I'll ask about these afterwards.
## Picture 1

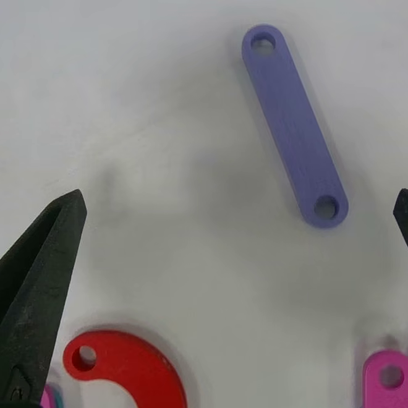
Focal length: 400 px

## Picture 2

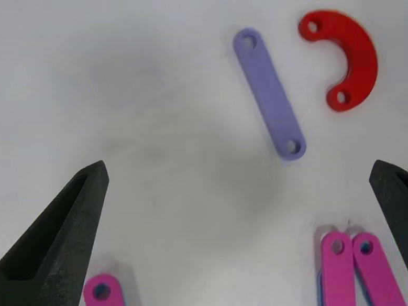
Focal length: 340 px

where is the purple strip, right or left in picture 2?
right
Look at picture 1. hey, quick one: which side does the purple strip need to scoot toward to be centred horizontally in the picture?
left
